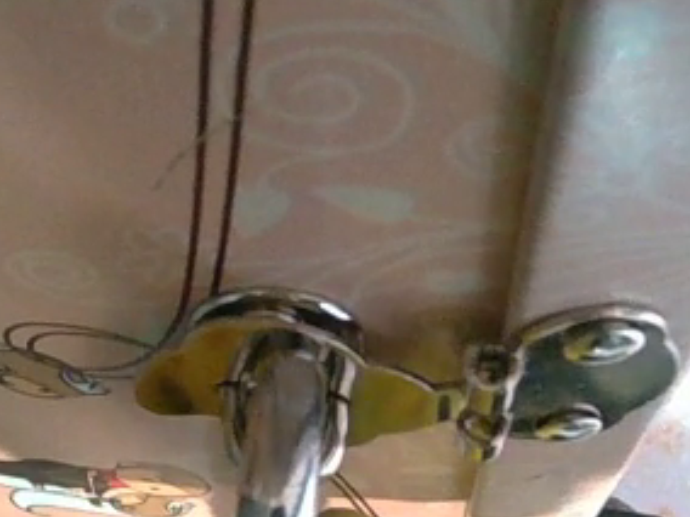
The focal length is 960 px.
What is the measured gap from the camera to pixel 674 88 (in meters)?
0.047

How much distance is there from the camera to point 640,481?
1.861ft

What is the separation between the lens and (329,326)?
0.220 ft

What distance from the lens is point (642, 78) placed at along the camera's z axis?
0.047 metres

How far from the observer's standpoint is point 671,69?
0.152 ft

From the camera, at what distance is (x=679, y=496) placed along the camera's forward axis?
0.563 metres

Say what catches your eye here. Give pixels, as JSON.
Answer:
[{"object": "hasp", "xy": [560, 372]}]
